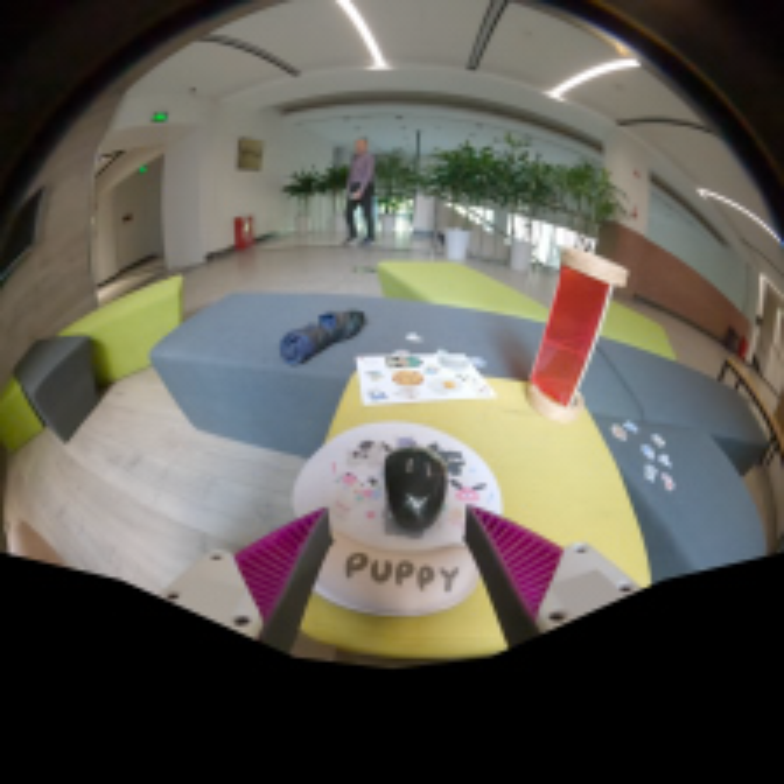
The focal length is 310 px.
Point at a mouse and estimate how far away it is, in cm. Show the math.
Pixel: (414, 477)
Endpoints: (386, 490), (446, 490)
Size in the image = 446 - 386 = 60 px
Physical size ≈ 5.6 cm
Depth = focal length * physical size / size in the image = 310 * 5.6 / 60 = 28.9 cm
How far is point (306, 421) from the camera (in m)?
0.729
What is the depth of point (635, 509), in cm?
36.5
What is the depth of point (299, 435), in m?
0.785
